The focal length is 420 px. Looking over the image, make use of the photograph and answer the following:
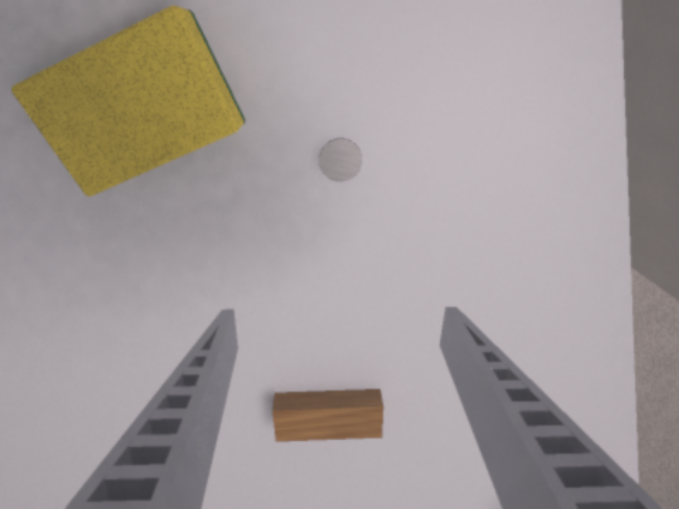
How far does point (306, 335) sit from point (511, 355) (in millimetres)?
151

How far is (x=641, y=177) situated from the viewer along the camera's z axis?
2.257 ft

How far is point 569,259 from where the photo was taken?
27.2 centimetres

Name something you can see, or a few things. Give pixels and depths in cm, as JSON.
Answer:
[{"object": "sponge", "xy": [132, 101], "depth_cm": 19.3}, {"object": "coin", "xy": [340, 160], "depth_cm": 23.4}, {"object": "block", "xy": [327, 414], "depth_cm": 30.0}]

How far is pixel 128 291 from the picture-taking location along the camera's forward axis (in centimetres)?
26.8

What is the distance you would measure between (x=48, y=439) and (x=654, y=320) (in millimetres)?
1354

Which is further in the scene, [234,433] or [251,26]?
[234,433]

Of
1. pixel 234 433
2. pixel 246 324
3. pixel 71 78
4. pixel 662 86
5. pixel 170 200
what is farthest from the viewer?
pixel 662 86

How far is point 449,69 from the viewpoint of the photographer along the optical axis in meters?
0.218

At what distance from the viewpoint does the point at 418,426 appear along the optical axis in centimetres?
33.5

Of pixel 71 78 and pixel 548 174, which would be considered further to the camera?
pixel 548 174

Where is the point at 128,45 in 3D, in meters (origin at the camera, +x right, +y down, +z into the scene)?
(-0.094, -0.093, 0.183)

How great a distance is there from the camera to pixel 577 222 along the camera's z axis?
0.261 metres

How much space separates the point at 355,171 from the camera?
0.238 m

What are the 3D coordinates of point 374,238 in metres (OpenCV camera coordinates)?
(0.021, -0.010, 0.259)

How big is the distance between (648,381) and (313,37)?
1.465 meters

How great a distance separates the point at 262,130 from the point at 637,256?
0.806 meters

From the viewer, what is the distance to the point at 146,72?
18.8 centimetres
